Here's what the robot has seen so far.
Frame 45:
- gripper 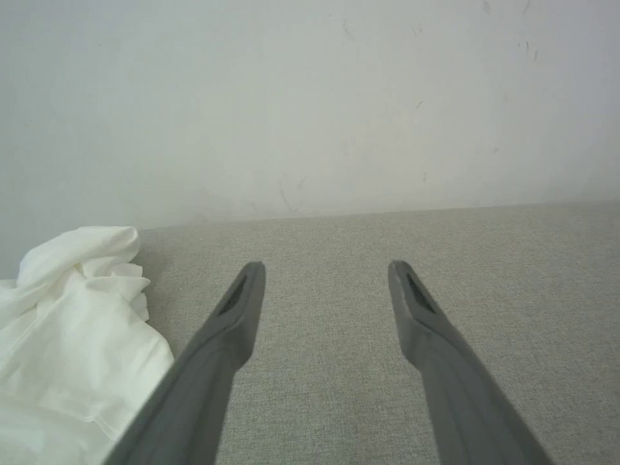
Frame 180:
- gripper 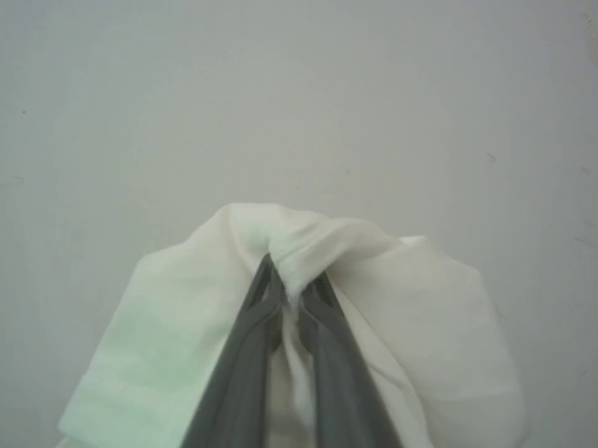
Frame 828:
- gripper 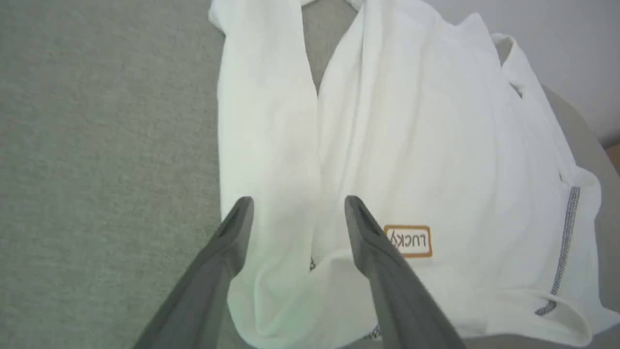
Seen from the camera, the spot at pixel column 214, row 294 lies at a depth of 62 millimetres.
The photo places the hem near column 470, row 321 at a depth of 156 millimetres.
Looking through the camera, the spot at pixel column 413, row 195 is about 177 millimetres away.
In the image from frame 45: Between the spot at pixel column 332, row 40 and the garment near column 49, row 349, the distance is 477 millimetres.
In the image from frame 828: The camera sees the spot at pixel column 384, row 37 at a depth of 219 millimetres.
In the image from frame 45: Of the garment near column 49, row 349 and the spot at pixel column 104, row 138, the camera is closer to the garment near column 49, row 349.
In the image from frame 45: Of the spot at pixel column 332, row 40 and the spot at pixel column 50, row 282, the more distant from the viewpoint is the spot at pixel column 332, row 40.
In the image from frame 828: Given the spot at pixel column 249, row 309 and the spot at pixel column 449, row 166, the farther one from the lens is the spot at pixel column 449, row 166.
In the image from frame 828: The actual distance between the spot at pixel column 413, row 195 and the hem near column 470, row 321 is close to 92 millimetres.
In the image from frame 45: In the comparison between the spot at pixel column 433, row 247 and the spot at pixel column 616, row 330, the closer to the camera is the spot at pixel column 616, row 330.
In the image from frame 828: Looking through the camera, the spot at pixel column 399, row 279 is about 66 millimetres away.
